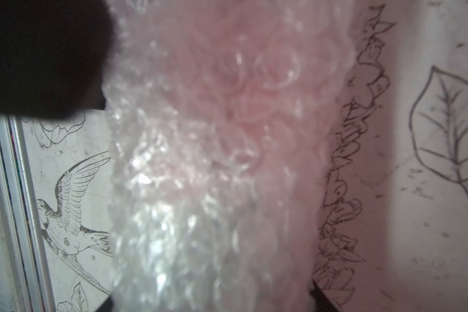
Operator: Please tell me the depth of the bubble wrap located at column 196, row 234 as seen from the camera. Don't use digits.
Robot: six centimetres
Operator: Please tell me how far I should go up or down in the gripper's own frame to center on the bubble wrap located at column 196, row 234. Don't use digits.
Robot: four centimetres up
